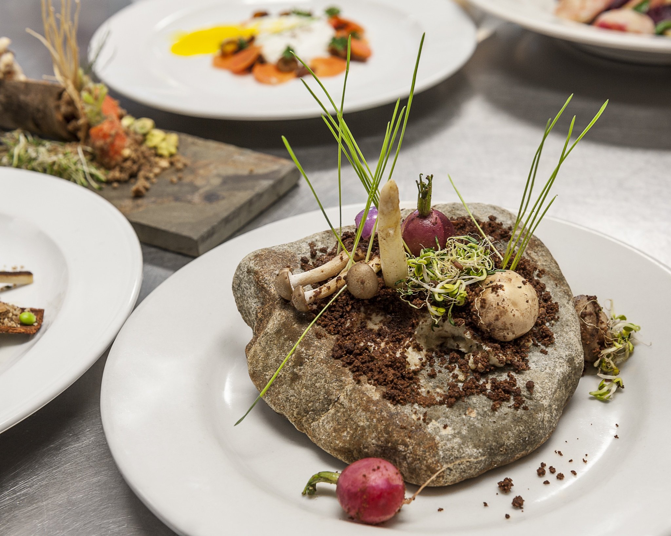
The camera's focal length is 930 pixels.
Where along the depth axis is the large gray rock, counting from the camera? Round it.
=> 18 in
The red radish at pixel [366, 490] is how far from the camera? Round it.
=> 17 in
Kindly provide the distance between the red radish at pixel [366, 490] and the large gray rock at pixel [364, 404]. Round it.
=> 2 in
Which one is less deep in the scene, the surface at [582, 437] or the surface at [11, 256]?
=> The surface at [582, 437]
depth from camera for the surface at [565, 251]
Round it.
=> 23 in
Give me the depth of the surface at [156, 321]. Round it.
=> 21 in
